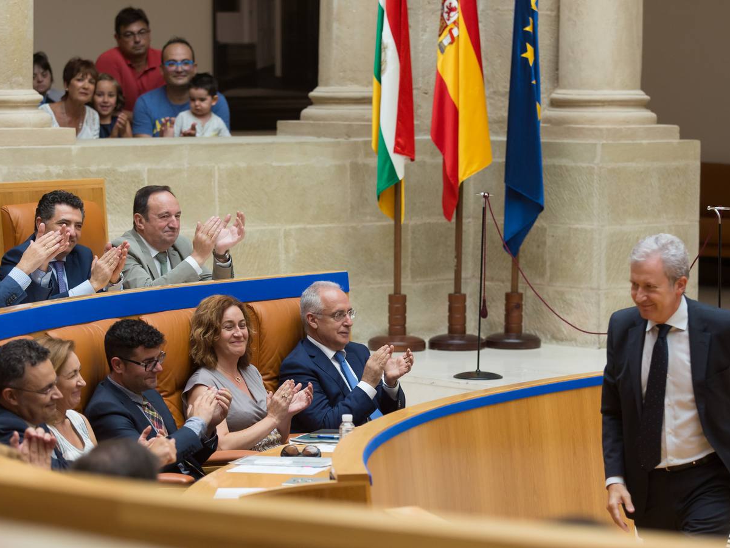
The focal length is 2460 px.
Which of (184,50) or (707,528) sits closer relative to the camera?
(707,528)

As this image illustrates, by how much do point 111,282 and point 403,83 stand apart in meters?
4.52

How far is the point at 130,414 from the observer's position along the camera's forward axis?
8.02 m

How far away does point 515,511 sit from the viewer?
344 inches

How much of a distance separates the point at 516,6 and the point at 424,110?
4.94 ft

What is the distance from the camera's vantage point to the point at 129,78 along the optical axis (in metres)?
16.0

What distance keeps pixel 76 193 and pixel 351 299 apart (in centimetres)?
351

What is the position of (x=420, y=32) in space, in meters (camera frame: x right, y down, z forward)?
(0.35, -1.54, 15.72)

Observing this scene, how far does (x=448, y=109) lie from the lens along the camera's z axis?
14438 millimetres

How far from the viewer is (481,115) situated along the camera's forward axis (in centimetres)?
1453

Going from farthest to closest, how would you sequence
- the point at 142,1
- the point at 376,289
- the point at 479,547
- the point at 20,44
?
the point at 142,1, the point at 376,289, the point at 20,44, the point at 479,547

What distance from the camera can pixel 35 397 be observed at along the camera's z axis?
22.3 ft

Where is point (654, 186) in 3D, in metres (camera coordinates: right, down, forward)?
(1.79, -0.54, 15.15)

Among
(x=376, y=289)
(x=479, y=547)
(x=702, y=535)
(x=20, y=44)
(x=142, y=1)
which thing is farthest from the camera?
(x=142, y=1)

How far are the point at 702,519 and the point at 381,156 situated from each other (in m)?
7.69

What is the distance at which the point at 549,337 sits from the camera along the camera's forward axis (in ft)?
50.6

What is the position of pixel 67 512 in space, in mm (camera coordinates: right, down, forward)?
(-260, 208, 2145)

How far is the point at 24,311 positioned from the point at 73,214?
1.77 meters

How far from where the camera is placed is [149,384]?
26.8 feet

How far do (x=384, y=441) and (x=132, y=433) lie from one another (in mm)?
992

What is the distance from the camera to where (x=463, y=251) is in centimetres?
1614

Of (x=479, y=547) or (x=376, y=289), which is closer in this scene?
(x=479, y=547)
